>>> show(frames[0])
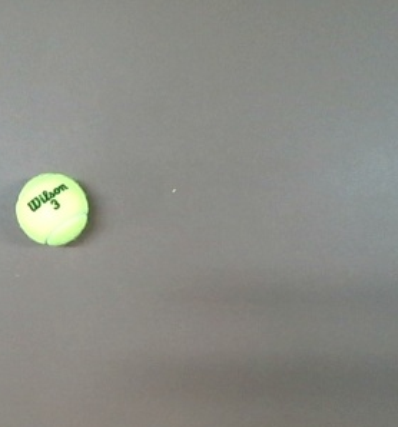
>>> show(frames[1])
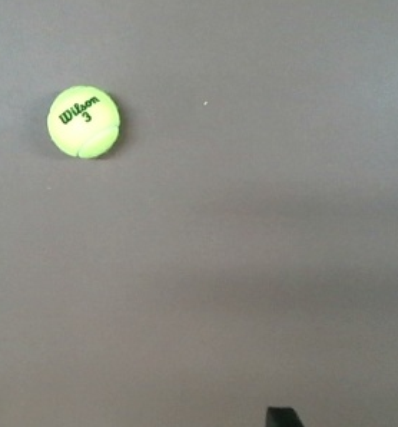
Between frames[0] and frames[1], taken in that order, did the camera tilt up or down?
Down.
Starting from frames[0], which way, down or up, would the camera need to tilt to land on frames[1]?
Down.
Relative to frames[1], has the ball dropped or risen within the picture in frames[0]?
Dropped.
